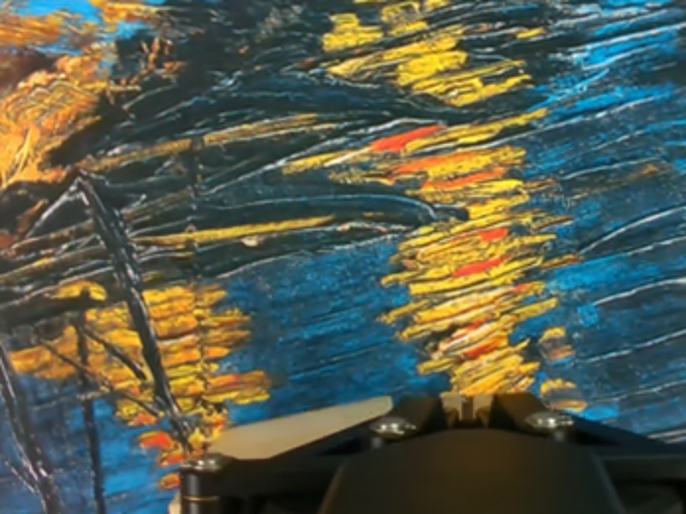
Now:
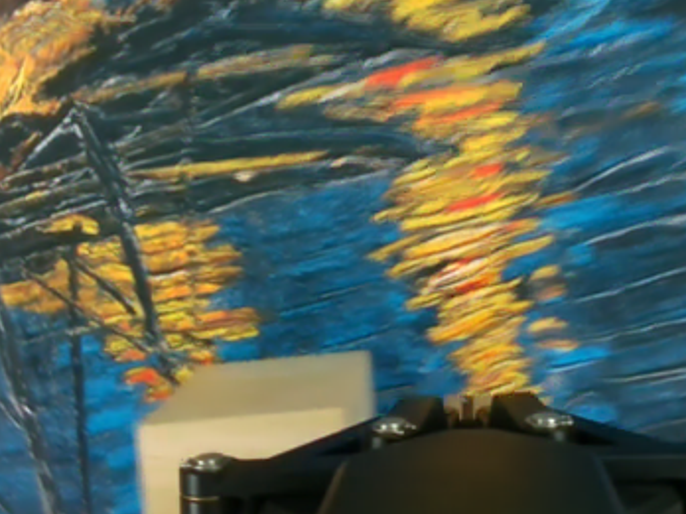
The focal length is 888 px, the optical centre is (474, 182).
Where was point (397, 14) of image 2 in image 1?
[399, 83]
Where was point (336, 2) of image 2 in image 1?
[338, 71]
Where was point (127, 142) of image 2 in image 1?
[133, 210]
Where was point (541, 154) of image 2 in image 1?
[546, 217]
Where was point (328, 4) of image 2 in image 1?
[331, 73]
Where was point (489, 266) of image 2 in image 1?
[499, 330]
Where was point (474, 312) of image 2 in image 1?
[485, 376]
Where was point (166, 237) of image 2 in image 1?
[173, 302]
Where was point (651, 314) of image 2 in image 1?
[657, 376]
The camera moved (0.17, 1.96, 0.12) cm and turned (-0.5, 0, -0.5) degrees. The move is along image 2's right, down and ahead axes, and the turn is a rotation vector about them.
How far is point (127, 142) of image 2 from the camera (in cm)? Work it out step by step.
Same point in image 1: (133, 210)
Lens distortion: small
With the camera's turn undone = (133, 210) rotated by (0.5, 0, 0.5) degrees = (133, 199)
Parallax in y = 199 - 142 = 57 px
Pixels from centre = 199 - 182 = 17 px
Depth = (focal length * move down - pixels from centre * move ahead) / parallax = (888 * 1.96 - 17 * 0.12) / 57 = (1740.48 - 2.04) / 57 = 1738.44 / 57 = 30.5 cm
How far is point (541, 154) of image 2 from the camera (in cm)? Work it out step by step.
Same point in image 1: (546, 217)
Lens distortion: small
With the camera's turn undone = (546, 217) rotated by (0.5, 0, 0.5) degrees = (546, 210)
Parallax in y = 210 - 154 = 56 px
Pixels from centre = 210 - 182 = 28 px
Depth = (focal length * move down - pixels from centre * move ahead) / parallax = (888 * 1.96 - 28 * 0.12) / 56 = (1740.48 - 3.36) / 56 = 1737.12 / 56 = 31.0 cm
